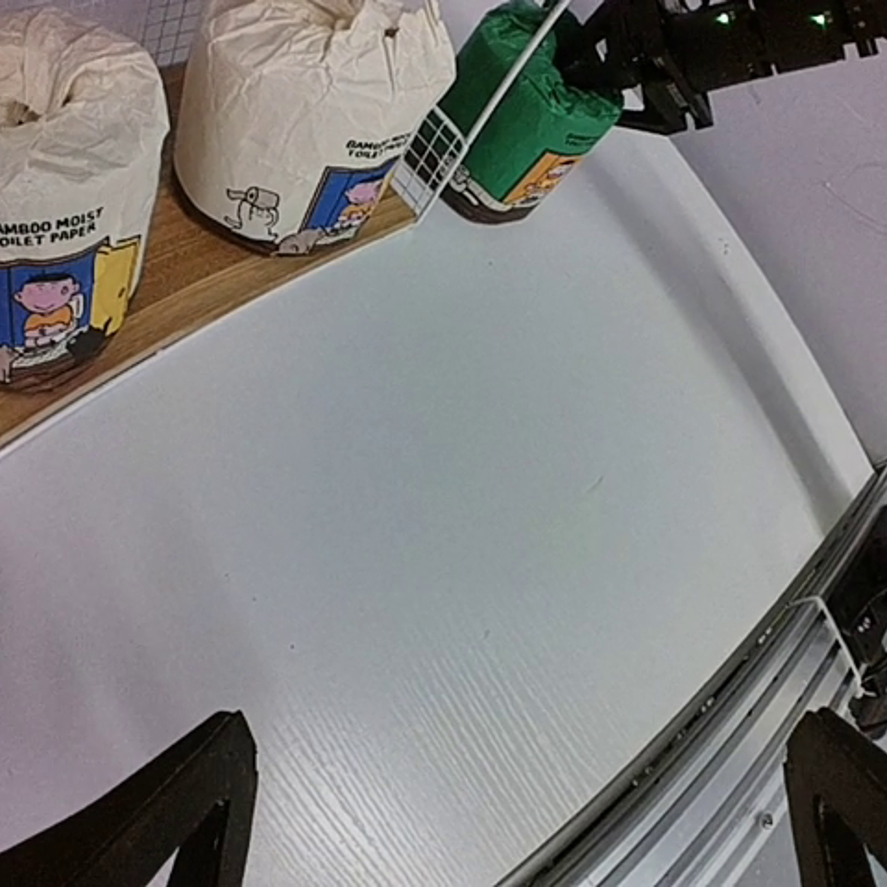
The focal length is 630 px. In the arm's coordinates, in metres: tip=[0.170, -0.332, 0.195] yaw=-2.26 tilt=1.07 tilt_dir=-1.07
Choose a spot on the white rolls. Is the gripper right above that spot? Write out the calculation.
White rolls: pixel (311, 111)
Spot straight below the gripper: (272, 737)
Error right in the image ~ -0.057 m (as if seen from straight overhead; perspective puts the point's pixel right of the landing spot)
Error up in the image ~ 0.231 m
Image right, in the arm's axes = (cos(yaw), sin(yaw)) = (cos(-2.26), sin(-2.26)) = (-0.636, -0.772)
Image up, in the arm's axes = (-sin(yaw), cos(yaw)) = (0.772, -0.636)
Move = error right * image right + error up * image up = -0.057 * (-0.636, -0.772) + 0.231 * (0.772, -0.636) = (0.215, -0.103) m
New position = tip + move = (0.170, -0.332) + (0.215, -0.103) = (0.385, -0.435) m
Length of the move = sqrt(0.215**2 + (-0.103)**2) = 0.238 m
Lined up (within 0.02 m)? 0.238 >= 0.02, so no
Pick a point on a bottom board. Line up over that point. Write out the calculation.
Bottom board: pixel (135, 315)
Spot straight below the gripper: (272, 737)
Error right in the image ~ -0.102 m
Error up in the image ~ 0.175 m
Image right, in the arm's axes = (cos(yaw), sin(yaw)) = (cos(-2.26), sin(-2.26)) = (-0.636, -0.772)
Image up, in the arm's axes = (-sin(yaw), cos(yaw)) = (0.772, -0.636)
Move = error right * image right + error up * image up = -0.102 * (-0.636, -0.772) + 0.175 * (0.772, -0.636) = (0.200, -0.033) m
New position = tip + move = (0.170, -0.332) + (0.200, -0.033) = (0.370, -0.365) m
Length of the move = sqrt(0.200**2 + (-0.033)**2) = 0.203 m
Lined up before moving (within 0.02 m)? 0.203 >= 0.02, so no
